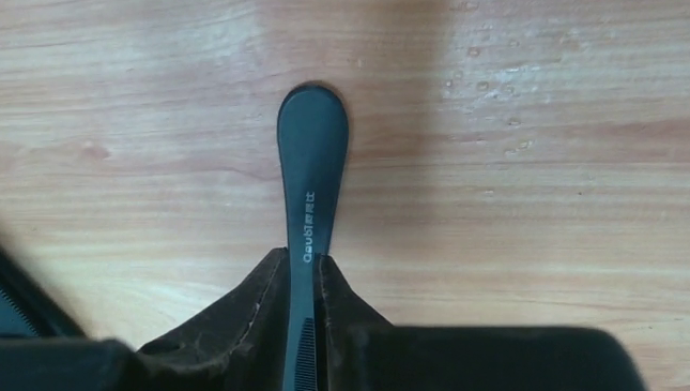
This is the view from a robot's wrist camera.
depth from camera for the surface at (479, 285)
16.4 cm
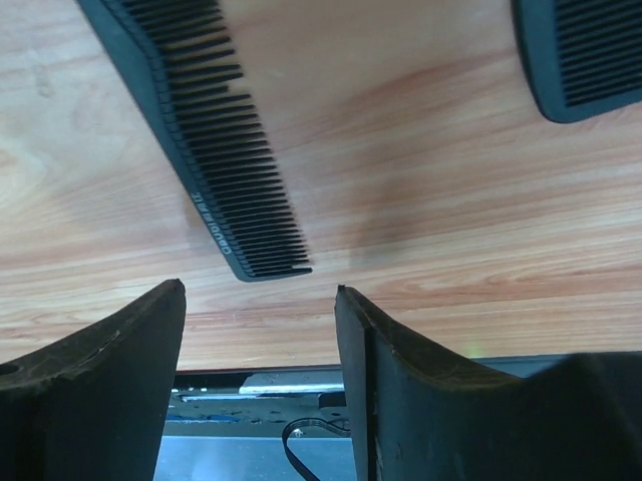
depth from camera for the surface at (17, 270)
16.7 cm
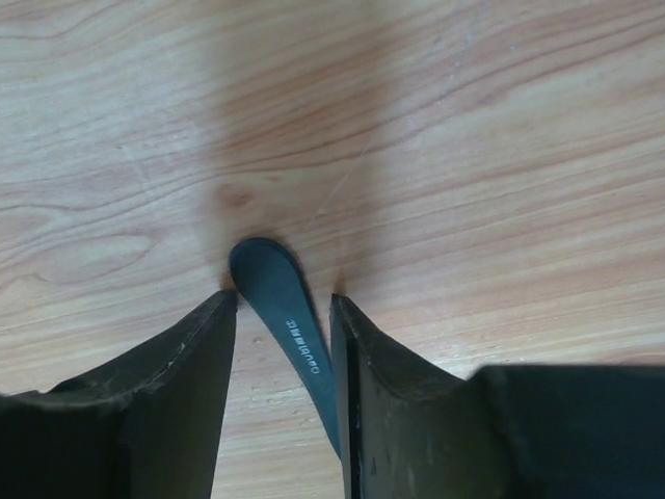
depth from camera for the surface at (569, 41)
10.4 cm
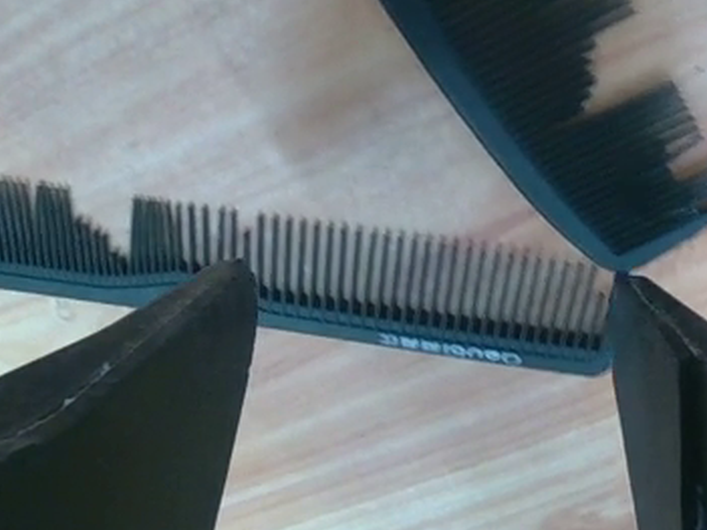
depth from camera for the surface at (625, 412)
13.4 cm
